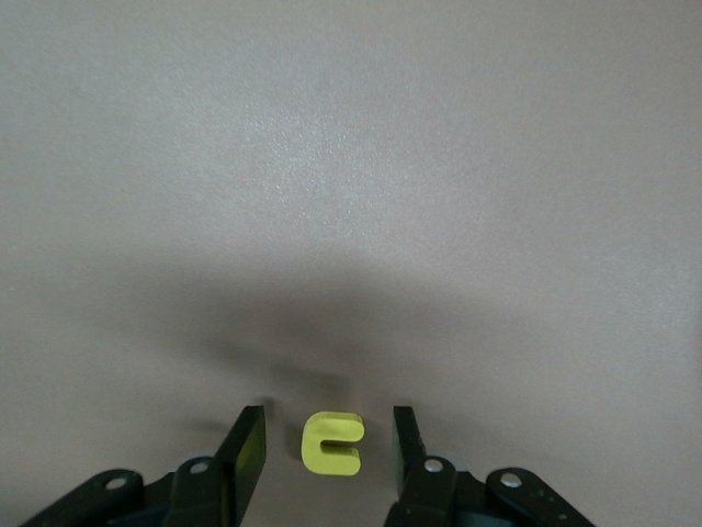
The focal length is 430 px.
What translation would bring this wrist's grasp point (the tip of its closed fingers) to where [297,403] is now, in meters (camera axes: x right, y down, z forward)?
(-0.013, -0.007, 0.009)

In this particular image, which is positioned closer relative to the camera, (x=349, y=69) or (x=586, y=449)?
(x=349, y=69)

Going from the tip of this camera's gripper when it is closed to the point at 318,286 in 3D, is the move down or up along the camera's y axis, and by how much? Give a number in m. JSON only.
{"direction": "up", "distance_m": 0.055}

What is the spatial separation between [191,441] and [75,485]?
49 mm

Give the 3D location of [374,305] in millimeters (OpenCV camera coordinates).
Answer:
(8, 15, 173)

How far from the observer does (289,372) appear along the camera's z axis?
172 millimetres

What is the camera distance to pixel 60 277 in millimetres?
162

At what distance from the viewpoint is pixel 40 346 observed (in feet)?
0.54

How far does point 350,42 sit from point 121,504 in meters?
0.17

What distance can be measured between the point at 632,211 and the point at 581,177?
0.089 feet

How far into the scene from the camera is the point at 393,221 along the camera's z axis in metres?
0.17

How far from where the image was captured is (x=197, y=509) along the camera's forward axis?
90 mm

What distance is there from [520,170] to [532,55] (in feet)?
0.15

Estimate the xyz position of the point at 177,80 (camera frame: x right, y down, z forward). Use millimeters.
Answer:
(-67, -71, 160)

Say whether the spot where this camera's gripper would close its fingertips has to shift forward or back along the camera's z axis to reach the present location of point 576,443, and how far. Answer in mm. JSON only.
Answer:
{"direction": "forward", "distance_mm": 21}

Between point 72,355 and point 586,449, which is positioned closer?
point 72,355

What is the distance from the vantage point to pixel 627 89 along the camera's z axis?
0.17 m

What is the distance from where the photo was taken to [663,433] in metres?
0.19

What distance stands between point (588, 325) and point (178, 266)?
6.76 inches

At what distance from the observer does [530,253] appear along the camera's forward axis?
0.579 feet

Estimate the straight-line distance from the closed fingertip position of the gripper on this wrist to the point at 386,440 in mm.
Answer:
29

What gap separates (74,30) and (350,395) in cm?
17.4

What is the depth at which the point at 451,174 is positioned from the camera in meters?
0.17

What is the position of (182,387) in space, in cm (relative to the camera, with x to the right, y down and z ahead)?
(-6.9, 4.7, 16.9)

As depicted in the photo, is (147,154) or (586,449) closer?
(147,154)
